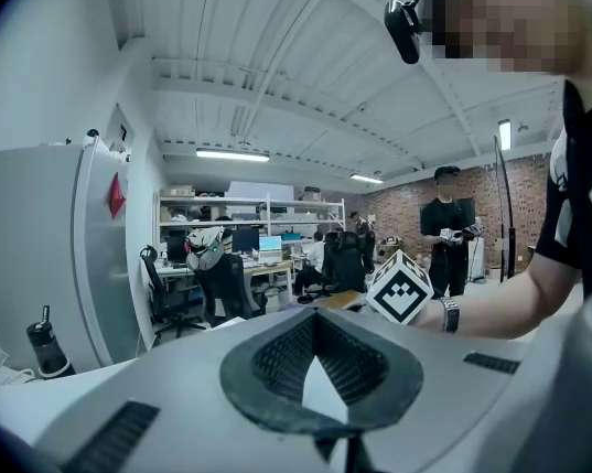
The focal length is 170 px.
> depth from camera for point [391, 178]
Answer in centimeters.
418 centimeters
> Could you estimate how far point [434, 127] is from the camera, in centimeters?
194 centimeters
> Work out whether point [333, 207] or point [182, 233] is the more distant one.
point [333, 207]
> Is it point [265, 251] or point [277, 156] that's farther from the camera?
point [277, 156]
> What distance separates point [411, 103] from the camera, in centimeters?
156 centimeters
